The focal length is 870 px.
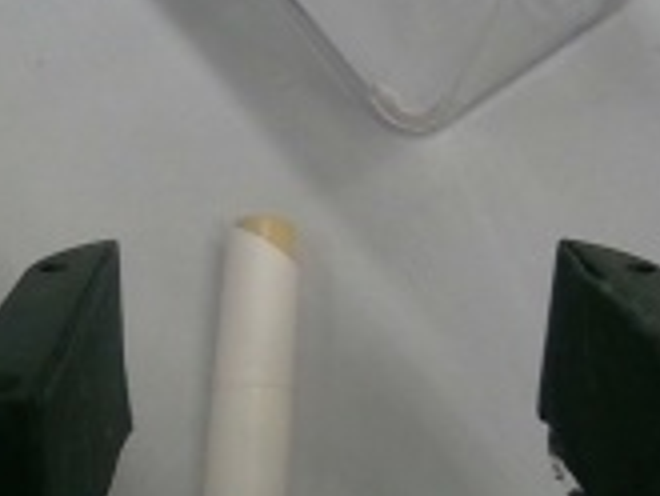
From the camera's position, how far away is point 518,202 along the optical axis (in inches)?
6.30

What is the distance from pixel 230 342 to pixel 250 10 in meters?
0.066

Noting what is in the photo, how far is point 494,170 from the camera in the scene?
0.529 feet

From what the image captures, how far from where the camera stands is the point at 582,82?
0.168m

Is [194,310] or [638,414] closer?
[638,414]

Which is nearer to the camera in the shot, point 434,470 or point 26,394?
point 26,394

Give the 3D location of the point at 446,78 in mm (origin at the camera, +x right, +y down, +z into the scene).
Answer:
(21, -32, 165)

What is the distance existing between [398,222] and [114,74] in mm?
59

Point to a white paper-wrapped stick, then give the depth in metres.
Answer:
[250, 482], 0.136 metres

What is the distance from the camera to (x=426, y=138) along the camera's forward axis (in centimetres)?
16.2

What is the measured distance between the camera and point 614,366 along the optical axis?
8.7cm

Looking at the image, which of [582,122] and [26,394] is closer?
[26,394]

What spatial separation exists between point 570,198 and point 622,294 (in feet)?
0.248

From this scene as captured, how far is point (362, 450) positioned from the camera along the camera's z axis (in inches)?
5.71

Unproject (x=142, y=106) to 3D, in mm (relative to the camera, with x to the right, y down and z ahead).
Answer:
(-35, -26, 159)

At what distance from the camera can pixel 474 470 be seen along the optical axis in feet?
0.478

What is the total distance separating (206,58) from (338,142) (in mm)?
30

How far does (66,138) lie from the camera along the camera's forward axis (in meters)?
0.156
